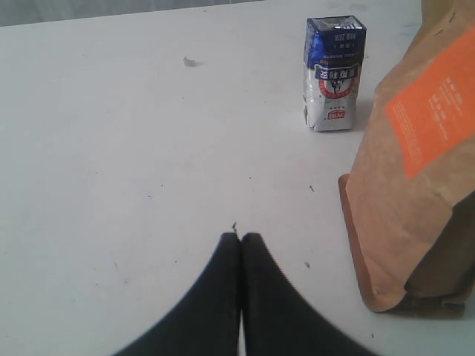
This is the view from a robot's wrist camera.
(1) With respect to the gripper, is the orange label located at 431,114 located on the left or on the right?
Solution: right
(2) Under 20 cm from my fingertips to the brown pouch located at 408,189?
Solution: yes
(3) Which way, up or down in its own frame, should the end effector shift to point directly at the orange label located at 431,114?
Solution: up
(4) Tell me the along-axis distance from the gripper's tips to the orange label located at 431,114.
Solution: roughly 8.6 cm
